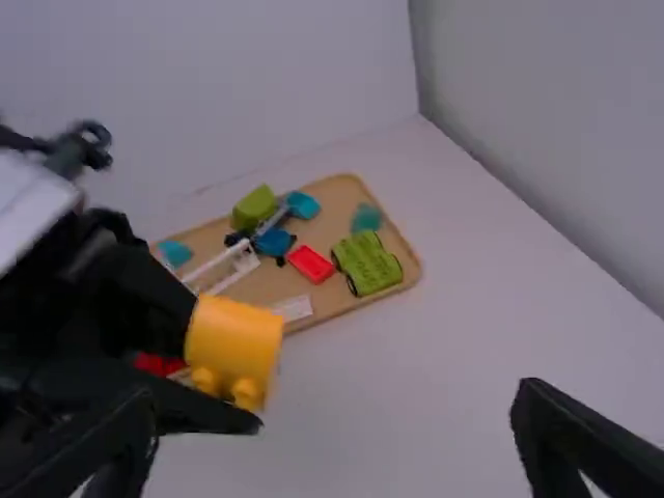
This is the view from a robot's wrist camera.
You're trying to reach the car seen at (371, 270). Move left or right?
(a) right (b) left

a

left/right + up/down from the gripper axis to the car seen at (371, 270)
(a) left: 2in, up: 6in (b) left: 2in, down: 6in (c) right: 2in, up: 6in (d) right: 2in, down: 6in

d

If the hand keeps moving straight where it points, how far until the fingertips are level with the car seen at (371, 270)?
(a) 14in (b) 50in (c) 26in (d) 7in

a

